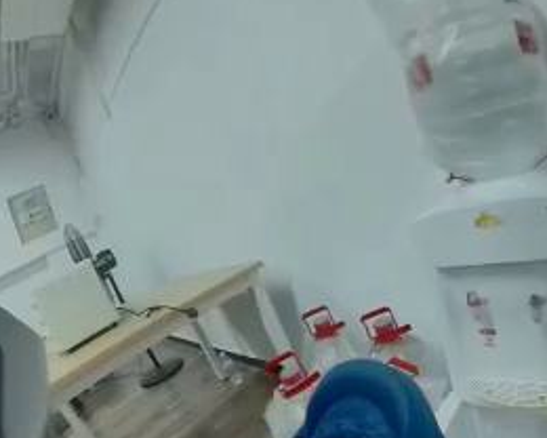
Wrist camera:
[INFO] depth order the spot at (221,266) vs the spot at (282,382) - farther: The spot at (221,266)
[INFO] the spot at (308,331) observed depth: 1134 millimeters
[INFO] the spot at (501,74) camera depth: 419 millimeters
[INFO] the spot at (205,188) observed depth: 1667 millimeters
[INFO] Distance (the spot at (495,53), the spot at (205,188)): 1427 millimeters
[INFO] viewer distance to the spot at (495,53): 414 millimeters
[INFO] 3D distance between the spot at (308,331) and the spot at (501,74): 1005 millimeters
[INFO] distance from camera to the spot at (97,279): 1211 millimeters
